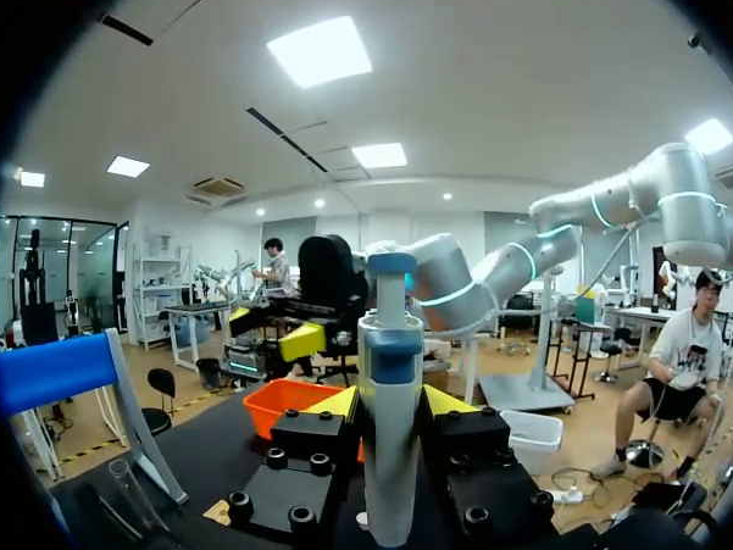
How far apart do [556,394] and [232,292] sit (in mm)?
3475

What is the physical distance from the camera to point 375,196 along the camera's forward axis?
451.2cm

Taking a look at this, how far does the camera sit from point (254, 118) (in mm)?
2001

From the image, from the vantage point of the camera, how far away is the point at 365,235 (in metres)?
5.64

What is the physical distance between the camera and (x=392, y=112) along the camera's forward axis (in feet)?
6.81

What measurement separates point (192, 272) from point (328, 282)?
5.16 m

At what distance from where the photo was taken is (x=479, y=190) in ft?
12.52

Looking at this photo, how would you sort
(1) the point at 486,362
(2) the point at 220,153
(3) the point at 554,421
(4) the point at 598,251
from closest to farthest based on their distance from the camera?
(3) the point at 554,421 → (2) the point at 220,153 → (1) the point at 486,362 → (4) the point at 598,251

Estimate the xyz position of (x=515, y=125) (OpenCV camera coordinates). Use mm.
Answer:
(1422, -1527, 1936)

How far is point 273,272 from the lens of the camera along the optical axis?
3126 millimetres

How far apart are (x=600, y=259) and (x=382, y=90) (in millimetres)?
5721

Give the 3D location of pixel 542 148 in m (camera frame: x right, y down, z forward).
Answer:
(1.966, -1.514, 2.210)

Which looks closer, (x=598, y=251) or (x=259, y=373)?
(x=259, y=373)

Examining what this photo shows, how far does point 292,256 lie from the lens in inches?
237.46

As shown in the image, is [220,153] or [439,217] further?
[439,217]

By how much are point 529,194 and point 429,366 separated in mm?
3373

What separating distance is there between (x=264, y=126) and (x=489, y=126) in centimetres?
224.9

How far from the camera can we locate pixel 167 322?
3.39m

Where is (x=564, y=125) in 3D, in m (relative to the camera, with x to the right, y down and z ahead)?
(1.864, -1.526, 1.647)

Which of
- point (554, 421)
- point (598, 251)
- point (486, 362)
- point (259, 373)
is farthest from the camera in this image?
point (598, 251)

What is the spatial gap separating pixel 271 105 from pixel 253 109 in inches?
7.14

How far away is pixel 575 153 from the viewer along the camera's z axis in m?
2.06
